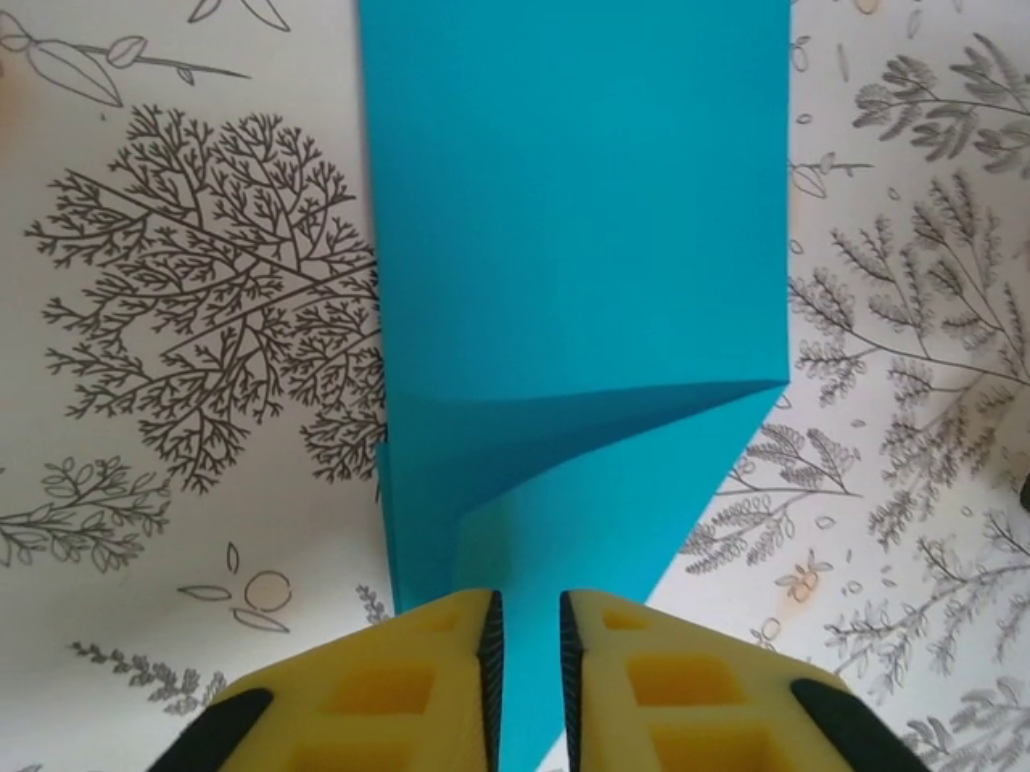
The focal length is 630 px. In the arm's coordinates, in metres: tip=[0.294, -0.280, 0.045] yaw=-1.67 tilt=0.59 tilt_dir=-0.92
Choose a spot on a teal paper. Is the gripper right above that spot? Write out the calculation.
Teal paper: pixel (581, 237)
Spot straight below the gripper: (463, 558)
Error right in the picture ≈ 0.025 m
Error up in the picture ≈ 0.063 m
Picture right, in the arm's axes = (cos(yaw), sin(yaw)) = (cos(-1.67), sin(-1.67)) = (-0.099, -0.995)
Picture up, in the arm's axes = (-sin(yaw), cos(yaw)) = (0.995, -0.099)
Move = error right · picture right + error up · picture up = 0.025 · (-0.099, -0.995) + 0.063 · (0.995, -0.099) = (0.060, -0.031) m
Target = tip + move = (0.294, -0.280) + (0.060, -0.031) = (0.354, -0.311) m
Distance to move = √(0.060² + (-0.031)²) = 0.068 m
Lined up (within 0.02 m)? 0.068 ≥ 0.02, so no
